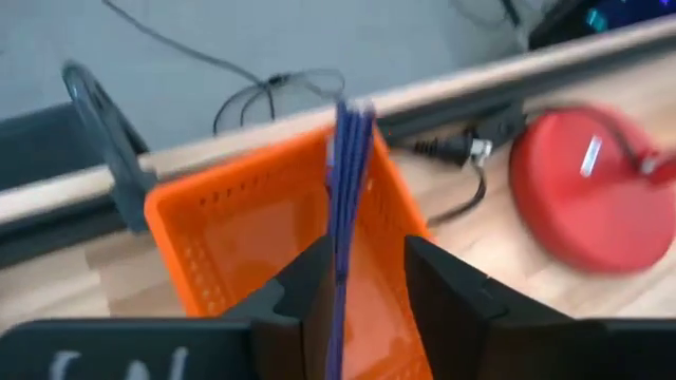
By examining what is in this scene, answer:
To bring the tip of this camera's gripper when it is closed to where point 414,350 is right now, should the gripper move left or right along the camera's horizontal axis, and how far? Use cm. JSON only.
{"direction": "right", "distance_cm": 3.7}

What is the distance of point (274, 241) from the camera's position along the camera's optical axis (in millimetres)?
211

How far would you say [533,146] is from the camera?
10.56 inches

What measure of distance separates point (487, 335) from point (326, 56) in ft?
4.334

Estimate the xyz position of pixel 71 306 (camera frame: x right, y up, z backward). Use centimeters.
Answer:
(-14.7, -6.2, -18.4)

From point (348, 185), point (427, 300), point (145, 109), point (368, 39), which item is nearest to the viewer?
point (427, 300)

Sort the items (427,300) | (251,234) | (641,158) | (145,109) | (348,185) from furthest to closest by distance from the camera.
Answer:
(145,109) > (641,158) > (251,234) > (348,185) > (427,300)

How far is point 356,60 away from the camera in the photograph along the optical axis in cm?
129.3

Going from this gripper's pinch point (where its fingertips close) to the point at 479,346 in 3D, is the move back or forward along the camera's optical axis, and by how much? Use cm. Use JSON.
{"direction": "back", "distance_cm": 4.8}

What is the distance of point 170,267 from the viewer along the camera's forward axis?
0.139 m

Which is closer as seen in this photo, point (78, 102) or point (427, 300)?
point (427, 300)

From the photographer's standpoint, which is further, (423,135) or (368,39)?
(368,39)

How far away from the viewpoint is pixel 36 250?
0.575ft

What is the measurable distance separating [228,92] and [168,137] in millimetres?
244

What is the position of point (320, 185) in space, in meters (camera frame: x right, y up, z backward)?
(-0.013, 0.005, -0.225)

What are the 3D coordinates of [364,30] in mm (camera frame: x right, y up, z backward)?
(95, 643, -1341)

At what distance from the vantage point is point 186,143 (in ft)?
3.470

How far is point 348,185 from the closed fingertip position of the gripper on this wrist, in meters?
0.051

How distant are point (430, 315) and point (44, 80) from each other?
1337mm

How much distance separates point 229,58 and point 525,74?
3.565 ft

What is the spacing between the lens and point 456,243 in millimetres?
253

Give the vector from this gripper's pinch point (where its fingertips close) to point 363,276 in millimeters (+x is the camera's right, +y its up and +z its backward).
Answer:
(5, -34, -110)

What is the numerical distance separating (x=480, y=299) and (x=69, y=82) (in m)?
0.208

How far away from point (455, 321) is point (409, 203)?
105 millimetres

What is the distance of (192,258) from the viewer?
0.539ft

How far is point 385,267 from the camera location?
0.715 feet

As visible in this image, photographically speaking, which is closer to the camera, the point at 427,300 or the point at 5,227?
the point at 427,300
